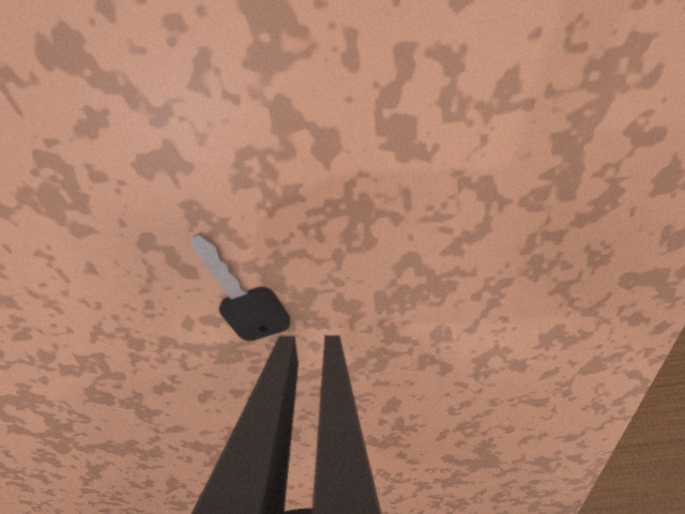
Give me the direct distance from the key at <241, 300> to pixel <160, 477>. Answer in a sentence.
The direct distance between the key at <241, 300> and pixel <160, 477> works out to 178 millimeters.
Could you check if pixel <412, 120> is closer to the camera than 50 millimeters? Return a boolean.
false
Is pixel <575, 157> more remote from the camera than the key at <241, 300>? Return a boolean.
false
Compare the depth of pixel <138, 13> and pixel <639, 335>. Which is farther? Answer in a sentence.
For pixel <138, 13> versus pixel <639, 335>, the deeper object is pixel <639, 335>.
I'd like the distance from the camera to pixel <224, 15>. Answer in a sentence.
The z-distance from the camera to pixel <224, 15> is 92 millimeters.
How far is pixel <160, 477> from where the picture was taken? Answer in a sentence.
The camera sees pixel <160, 477> at a depth of 234 millimeters.
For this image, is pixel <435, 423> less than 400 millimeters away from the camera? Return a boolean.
true
